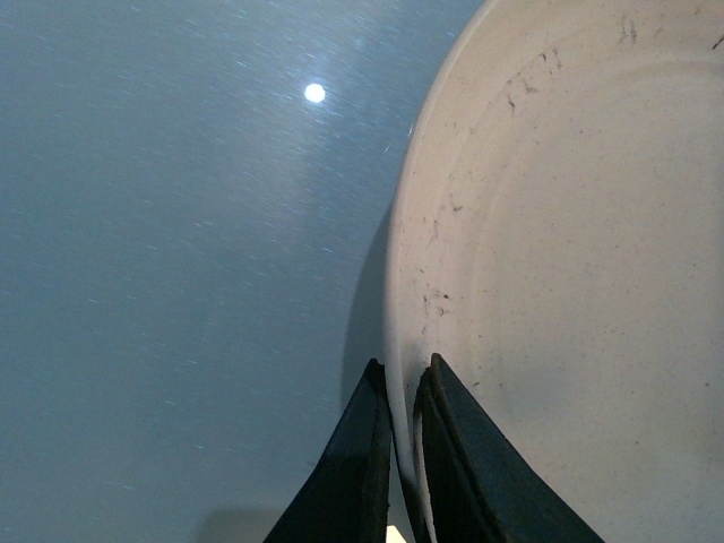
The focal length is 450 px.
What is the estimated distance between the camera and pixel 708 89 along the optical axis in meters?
0.140

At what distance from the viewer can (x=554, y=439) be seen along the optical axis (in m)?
0.114

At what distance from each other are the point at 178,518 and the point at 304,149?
10.5cm

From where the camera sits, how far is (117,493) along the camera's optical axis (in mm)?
116

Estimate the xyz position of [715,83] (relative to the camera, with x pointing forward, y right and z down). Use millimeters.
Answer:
(140, 111, -61)

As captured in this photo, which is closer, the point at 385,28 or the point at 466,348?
the point at 466,348

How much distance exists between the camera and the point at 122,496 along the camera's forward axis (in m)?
0.116

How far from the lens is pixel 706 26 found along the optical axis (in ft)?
0.446

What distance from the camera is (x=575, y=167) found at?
12.6 cm

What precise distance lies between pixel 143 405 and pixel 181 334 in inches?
0.83

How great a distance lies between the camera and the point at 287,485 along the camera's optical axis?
12.2cm

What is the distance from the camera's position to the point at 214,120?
12.7cm

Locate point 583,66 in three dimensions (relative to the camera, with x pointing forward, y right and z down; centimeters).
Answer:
(12.8, 6.4, -6.1)

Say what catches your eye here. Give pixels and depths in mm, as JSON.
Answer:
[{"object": "plate", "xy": [567, 226], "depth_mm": 122}]

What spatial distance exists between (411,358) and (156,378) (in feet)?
0.226

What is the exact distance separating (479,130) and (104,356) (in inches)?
4.59
